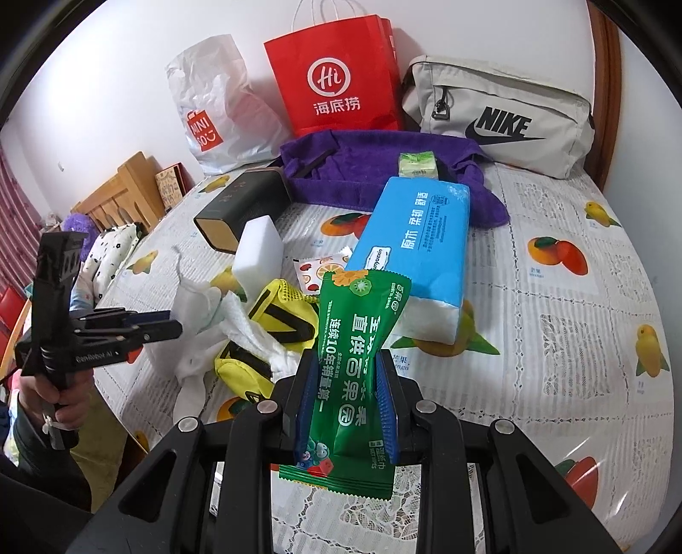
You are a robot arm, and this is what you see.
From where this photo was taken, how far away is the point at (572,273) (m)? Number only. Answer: 0.204
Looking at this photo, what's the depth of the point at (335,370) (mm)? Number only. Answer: 116
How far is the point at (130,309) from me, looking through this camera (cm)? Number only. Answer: 30.7
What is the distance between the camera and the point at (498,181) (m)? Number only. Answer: 0.324
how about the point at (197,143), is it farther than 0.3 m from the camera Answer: Yes
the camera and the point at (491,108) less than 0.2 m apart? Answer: No
